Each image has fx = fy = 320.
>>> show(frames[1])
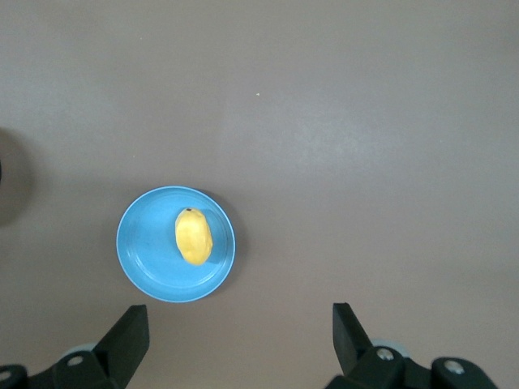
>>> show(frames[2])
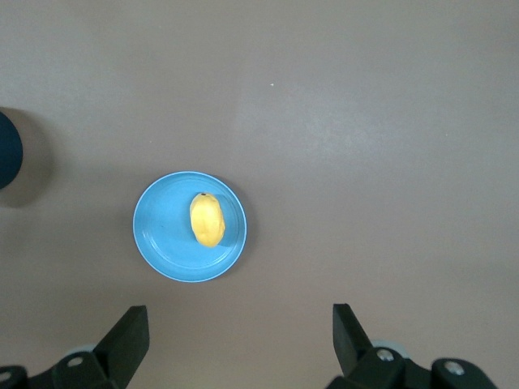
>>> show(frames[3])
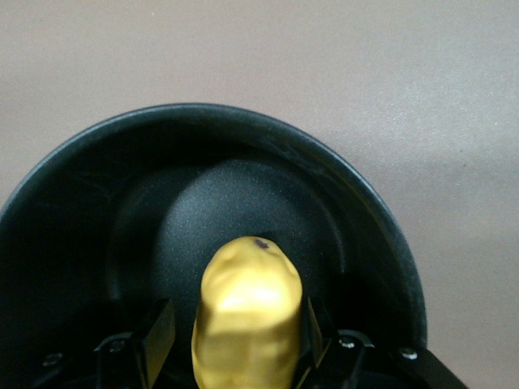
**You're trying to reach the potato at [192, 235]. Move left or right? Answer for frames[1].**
left

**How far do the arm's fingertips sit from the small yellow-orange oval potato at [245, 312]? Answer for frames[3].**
approx. 2.6cm

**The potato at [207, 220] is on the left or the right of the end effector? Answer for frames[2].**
left

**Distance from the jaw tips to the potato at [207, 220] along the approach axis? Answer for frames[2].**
approx. 33.7cm

